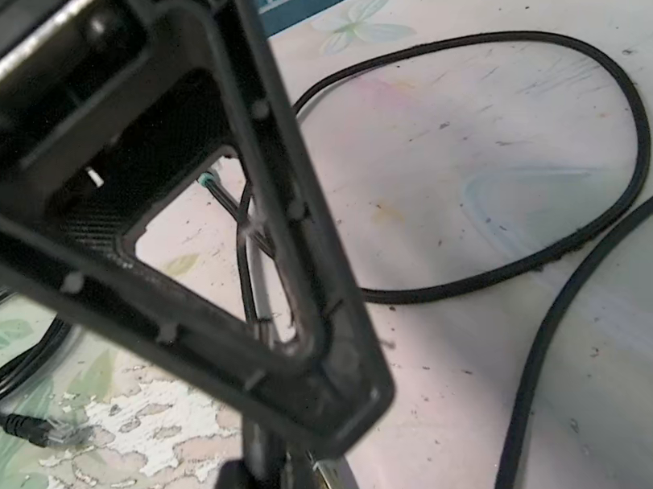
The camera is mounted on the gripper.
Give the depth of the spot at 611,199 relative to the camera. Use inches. 12.0
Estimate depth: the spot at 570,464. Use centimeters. 22.6
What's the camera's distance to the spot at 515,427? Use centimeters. 23.3
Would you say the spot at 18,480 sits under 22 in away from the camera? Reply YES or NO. YES
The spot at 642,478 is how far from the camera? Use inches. 8.6
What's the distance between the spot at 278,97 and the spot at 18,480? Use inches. 10.6
